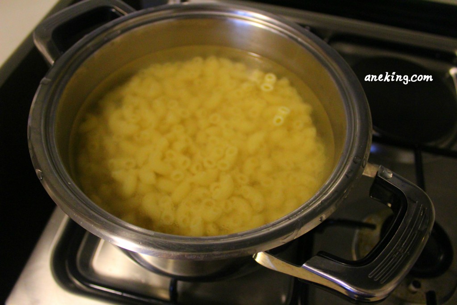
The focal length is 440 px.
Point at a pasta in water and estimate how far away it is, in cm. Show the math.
Location: (201, 149)
Edges: (76, 151), (325, 145)
Span in the image = sqrt((325 - 76)**2 + (151 - 145)**2) = 249 px
True span ~ 20.5 cm
Distance from the camera = focal length * true span / span in the image = 440 * 20.5 / 249 = 36.2 cm
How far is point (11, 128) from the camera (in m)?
0.361
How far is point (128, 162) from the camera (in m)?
0.354
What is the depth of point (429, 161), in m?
0.388
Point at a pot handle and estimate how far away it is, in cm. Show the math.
Location: (382, 255)
Edges: (319, 286), (430, 201)
Span in the image = sqrt((430 - 319)**2 + (286 - 201)**2) = 140 px
True span ~ 8.6 cm
Distance from the camera = focal length * true span / span in the image = 440 * 8.6 / 140 = 27.0 cm
